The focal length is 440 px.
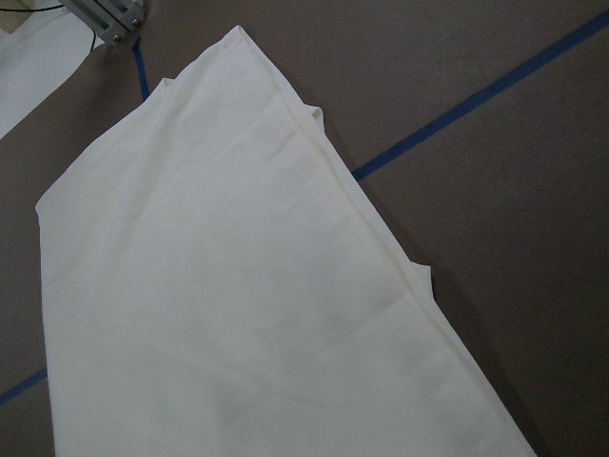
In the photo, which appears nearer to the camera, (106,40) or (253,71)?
(253,71)

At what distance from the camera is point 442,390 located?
0.801 feet

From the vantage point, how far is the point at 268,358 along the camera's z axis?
304 millimetres

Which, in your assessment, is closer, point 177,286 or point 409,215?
point 409,215

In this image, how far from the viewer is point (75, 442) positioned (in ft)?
1.191

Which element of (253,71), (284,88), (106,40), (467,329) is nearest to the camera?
(467,329)

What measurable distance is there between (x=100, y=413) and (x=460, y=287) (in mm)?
303

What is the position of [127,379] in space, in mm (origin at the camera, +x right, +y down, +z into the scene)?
(-145, 125, 360)

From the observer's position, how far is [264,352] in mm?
308

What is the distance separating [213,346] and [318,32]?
0.944ft

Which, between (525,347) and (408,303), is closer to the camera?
(525,347)

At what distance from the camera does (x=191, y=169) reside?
41.8 cm

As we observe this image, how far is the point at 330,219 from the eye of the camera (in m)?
0.320

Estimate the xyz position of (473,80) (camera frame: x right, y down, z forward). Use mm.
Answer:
(117, -103, 308)

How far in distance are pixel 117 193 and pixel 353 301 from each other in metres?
0.298

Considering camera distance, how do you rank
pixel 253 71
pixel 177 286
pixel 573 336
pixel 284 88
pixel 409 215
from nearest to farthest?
pixel 573 336
pixel 409 215
pixel 177 286
pixel 284 88
pixel 253 71

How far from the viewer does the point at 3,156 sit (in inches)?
24.67

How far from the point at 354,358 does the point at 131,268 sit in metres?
0.235

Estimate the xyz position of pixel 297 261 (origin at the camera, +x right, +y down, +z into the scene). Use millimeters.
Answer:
(-6, 25, 321)

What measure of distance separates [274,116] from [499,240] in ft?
0.719

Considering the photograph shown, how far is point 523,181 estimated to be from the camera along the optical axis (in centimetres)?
26.6

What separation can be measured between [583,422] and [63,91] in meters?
0.676

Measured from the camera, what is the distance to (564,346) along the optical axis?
22.6 centimetres
